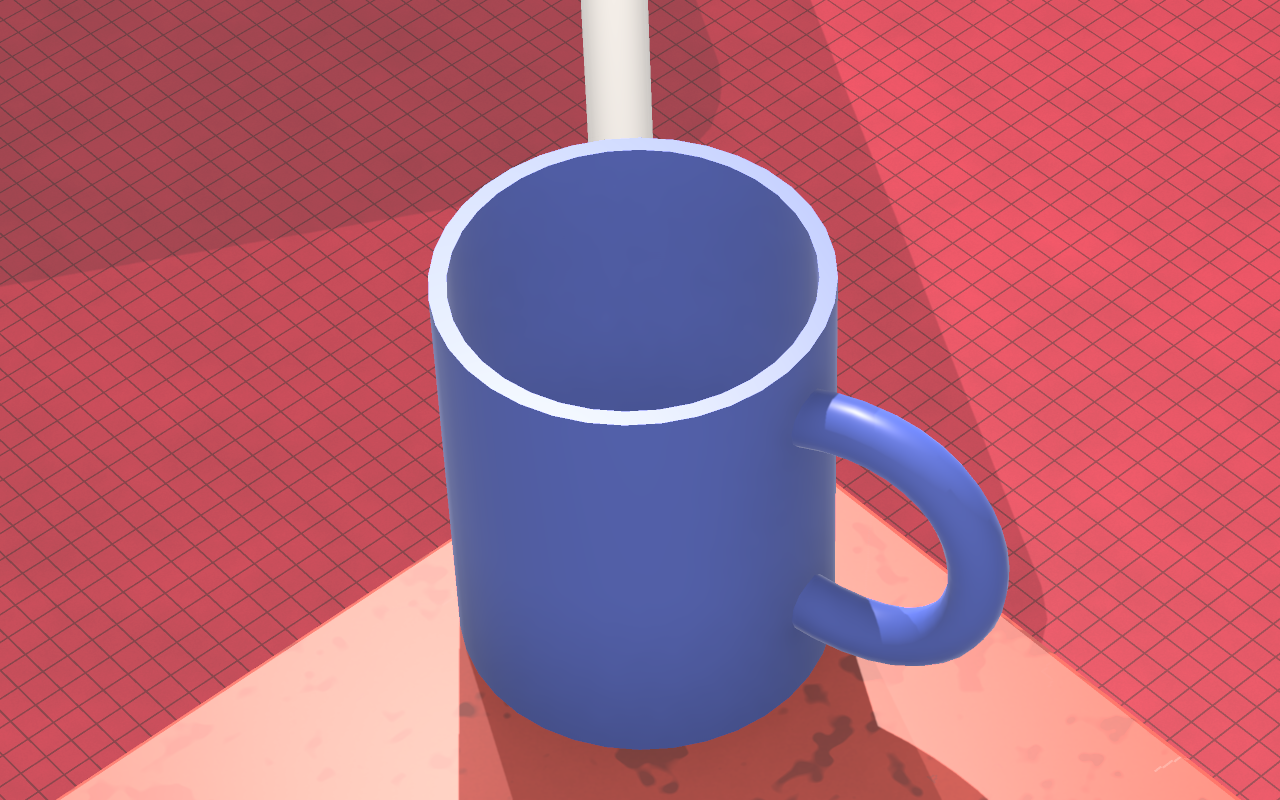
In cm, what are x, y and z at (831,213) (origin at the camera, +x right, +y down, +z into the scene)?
(9.2, -9.0, 187.3)

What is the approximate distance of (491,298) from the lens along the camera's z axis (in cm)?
65.5

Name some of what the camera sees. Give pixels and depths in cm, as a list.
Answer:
- mug (678, 508): 61.9 cm

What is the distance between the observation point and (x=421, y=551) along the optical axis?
1.730 meters

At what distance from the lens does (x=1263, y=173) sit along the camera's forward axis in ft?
6.179

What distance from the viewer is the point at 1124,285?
1.833m

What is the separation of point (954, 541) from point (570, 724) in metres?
0.083

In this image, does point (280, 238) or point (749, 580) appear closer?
point (749, 580)

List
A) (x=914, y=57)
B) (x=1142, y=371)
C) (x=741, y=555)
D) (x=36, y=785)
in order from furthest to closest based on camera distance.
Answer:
(x=914, y=57) > (x=1142, y=371) > (x=36, y=785) > (x=741, y=555)

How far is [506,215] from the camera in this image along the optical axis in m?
0.646

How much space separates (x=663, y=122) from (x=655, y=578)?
130.2 centimetres

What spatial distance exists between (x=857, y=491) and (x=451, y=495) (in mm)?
1105

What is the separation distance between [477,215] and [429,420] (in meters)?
1.150

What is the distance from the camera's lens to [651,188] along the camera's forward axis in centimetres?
65.3

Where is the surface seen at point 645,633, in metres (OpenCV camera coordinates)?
(0.001, 0.039, 0.640)

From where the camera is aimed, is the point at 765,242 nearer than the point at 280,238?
Yes

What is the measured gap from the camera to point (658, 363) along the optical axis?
68.4cm

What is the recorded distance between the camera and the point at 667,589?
2.074ft
